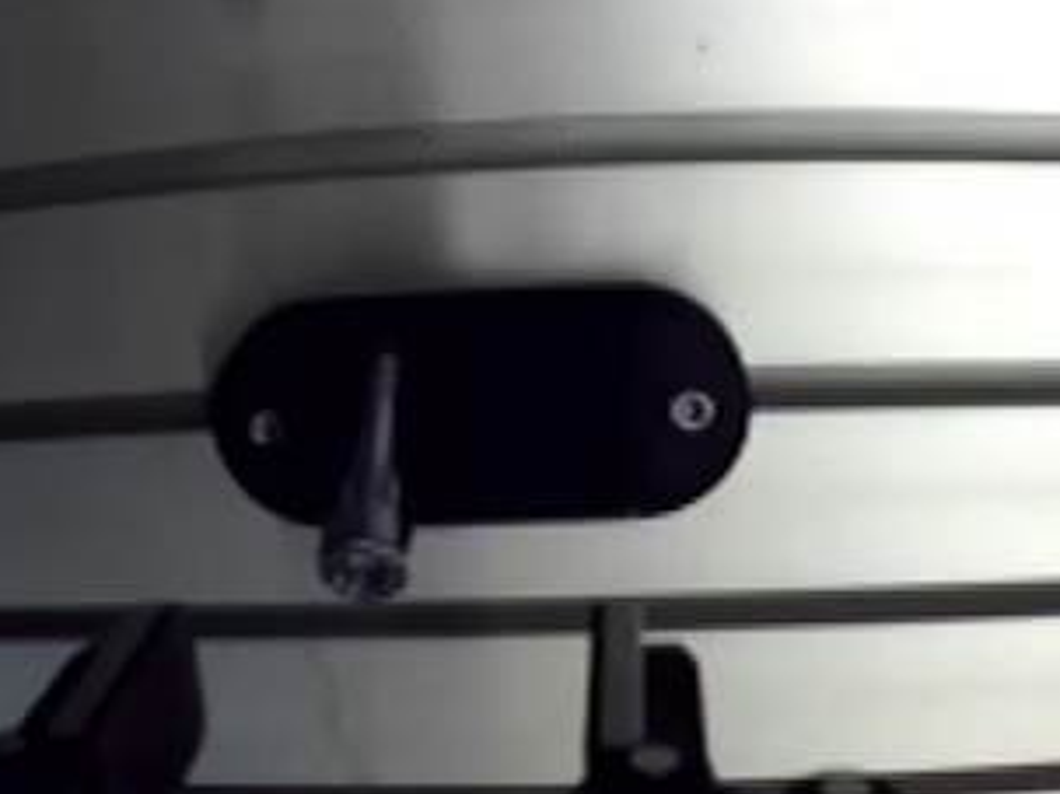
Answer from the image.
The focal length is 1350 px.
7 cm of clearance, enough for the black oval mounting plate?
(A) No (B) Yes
B
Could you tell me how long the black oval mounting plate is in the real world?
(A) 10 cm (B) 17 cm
A
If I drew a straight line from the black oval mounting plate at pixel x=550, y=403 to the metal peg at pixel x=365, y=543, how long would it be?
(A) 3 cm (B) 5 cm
B
